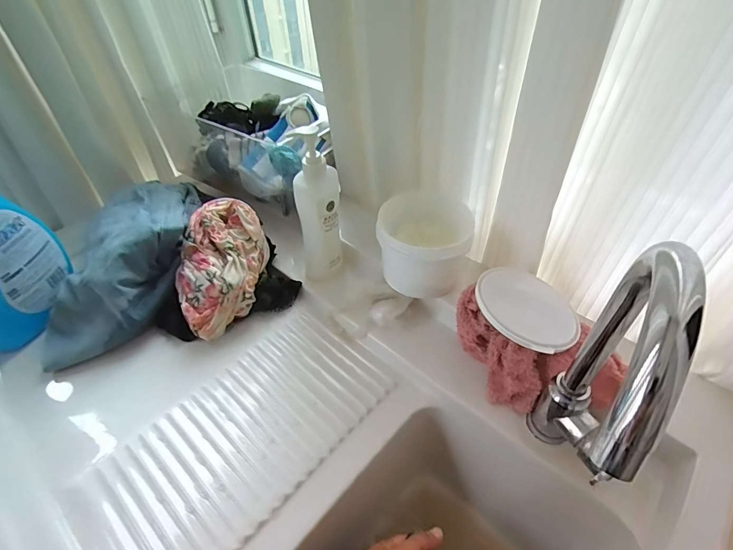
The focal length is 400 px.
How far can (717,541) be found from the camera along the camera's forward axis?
349mm

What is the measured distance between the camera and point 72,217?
0.74 m

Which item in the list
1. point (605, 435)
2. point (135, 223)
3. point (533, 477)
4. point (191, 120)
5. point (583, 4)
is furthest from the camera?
point (191, 120)

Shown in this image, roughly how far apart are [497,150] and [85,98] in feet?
2.15

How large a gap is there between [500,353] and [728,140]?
0.31m

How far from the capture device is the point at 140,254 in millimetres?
533

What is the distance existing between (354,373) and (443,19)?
0.43 m

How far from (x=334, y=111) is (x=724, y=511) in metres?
0.64

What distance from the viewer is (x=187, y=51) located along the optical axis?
765 millimetres

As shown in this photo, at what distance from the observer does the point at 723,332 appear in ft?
1.42

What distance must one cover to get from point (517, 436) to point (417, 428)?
11.9cm

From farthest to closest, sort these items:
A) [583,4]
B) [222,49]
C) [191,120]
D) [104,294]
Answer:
1. [222,49]
2. [191,120]
3. [104,294]
4. [583,4]

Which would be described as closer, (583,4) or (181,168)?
(583,4)

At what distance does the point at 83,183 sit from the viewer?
28.31 inches

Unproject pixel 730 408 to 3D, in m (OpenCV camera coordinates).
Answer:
(0.392, 0.144, 0.433)

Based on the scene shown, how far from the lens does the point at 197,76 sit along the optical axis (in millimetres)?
788

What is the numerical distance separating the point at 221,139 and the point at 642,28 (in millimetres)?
589

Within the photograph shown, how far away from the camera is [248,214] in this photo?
61.0 centimetres

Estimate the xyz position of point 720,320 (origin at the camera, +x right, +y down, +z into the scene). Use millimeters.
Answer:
(387, 50, 440)

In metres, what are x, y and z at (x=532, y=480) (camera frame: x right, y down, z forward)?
(0.193, 0.237, 0.466)

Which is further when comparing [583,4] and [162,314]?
[162,314]

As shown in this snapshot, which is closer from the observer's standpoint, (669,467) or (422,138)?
(669,467)

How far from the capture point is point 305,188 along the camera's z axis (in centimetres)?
52.4
